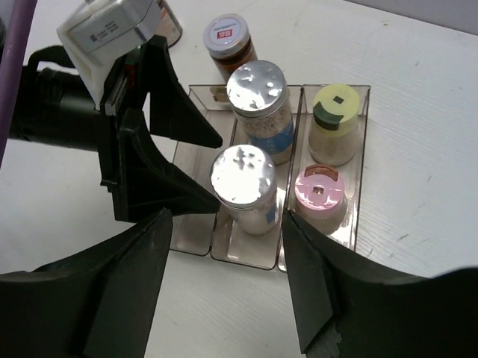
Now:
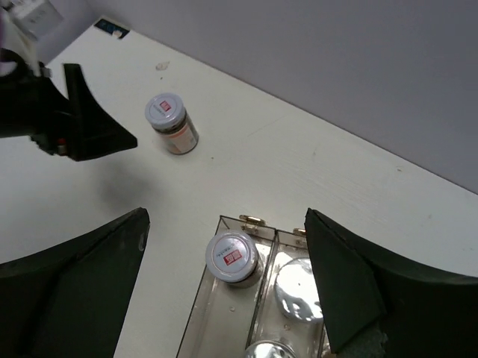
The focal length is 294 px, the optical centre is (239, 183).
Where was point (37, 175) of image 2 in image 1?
hidden
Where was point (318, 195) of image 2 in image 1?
[300, 62]
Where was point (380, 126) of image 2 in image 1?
out of view
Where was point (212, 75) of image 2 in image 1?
out of view
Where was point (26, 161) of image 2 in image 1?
hidden
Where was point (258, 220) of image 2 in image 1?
hidden
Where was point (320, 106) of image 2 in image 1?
out of view
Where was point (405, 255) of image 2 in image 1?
[388, 104]
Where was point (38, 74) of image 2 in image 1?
moved
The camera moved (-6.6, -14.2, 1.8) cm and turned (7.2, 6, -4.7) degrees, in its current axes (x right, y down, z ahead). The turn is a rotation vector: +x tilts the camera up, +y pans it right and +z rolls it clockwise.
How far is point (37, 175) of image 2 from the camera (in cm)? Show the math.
Same point in image 1: hidden, so can't triangulate
Depth ~ 55.8 cm
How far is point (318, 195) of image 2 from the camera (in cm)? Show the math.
Same point in image 1: (300, 62)
Lens distortion: small
Corrected for the turn = (300, 62) rotated by (-7.2, -6, 4.7) degrees = (274, 109)
Parallax in y = 109 - 195 = -86 px
Pixels from centre = 109 - 183 = -74 px
Depth = (focal length * move down - pixels from centre * move ahead) / parallax = (294 * (-14.2) - (-74) * 1.8) / (-86) = (-4174.8 - (-133.2)) / (-86) = -4041.6 / (-86) = 47.0 cm
